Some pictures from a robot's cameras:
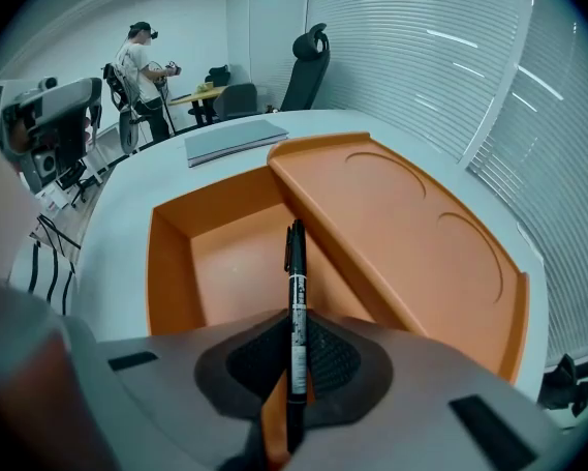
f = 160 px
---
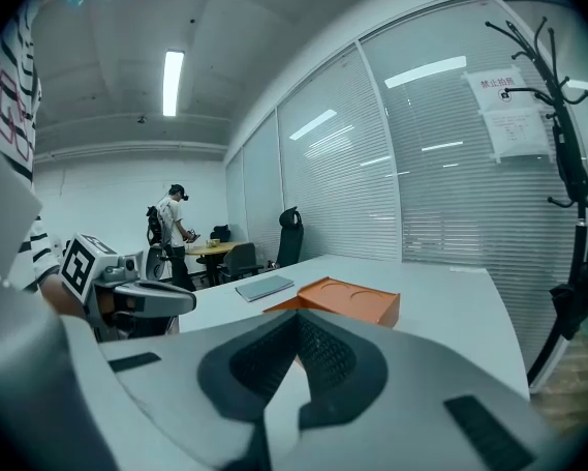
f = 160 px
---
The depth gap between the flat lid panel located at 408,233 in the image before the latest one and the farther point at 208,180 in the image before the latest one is five inches.
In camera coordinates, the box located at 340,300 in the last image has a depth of fifteen inches.
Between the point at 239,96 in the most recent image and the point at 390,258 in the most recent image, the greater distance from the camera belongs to the point at 239,96 in the most recent image.
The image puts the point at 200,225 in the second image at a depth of one hundred twenty-three inches.
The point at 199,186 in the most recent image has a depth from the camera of one hundred twenty inches.
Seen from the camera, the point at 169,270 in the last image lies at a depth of one hundred nine inches.
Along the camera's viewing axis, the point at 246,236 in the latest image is one hundred one inches out.
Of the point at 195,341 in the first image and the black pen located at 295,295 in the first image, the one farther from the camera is the black pen located at 295,295 in the first image.
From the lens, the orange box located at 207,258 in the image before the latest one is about six inches away.
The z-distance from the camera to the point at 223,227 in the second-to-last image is seven inches.
